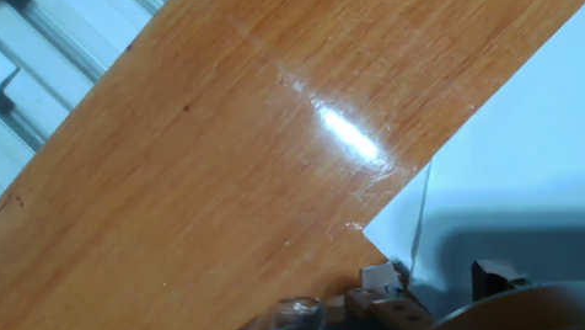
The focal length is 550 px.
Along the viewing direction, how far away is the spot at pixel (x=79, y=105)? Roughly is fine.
~28 centimetres.
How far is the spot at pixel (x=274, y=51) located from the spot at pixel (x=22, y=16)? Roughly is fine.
~13 centimetres.
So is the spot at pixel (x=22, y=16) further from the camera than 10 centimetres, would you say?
Yes.
